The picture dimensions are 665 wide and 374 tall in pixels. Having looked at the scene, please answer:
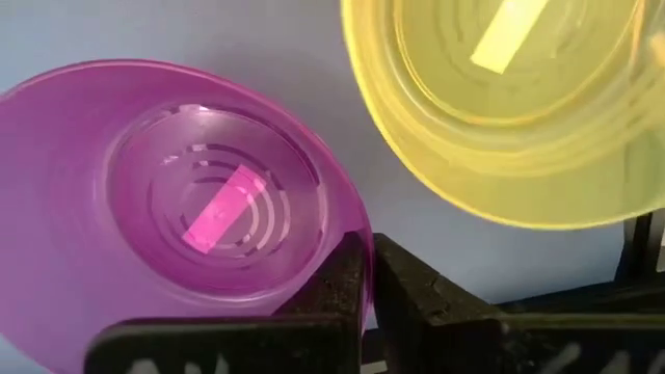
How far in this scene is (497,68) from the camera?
0.132 meters

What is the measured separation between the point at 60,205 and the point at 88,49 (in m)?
0.056

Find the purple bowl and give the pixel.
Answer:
[187,197]

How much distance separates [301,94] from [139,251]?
0.090 metres

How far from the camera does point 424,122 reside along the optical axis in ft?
0.447

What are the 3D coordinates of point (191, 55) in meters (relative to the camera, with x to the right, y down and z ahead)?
(-0.052, -0.049, 0.121)

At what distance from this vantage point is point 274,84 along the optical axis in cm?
12.9

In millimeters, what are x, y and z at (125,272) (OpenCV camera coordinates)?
(-83, 32, 131)

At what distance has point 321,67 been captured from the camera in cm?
12.7

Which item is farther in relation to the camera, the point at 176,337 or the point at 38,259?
the point at 38,259

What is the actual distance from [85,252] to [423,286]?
124 millimetres

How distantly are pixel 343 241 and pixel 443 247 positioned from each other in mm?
90

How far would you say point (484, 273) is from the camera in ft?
0.590

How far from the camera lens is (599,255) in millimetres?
179

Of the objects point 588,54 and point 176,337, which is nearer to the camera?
point 176,337

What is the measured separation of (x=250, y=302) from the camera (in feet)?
0.455

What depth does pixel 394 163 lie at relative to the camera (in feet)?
0.488
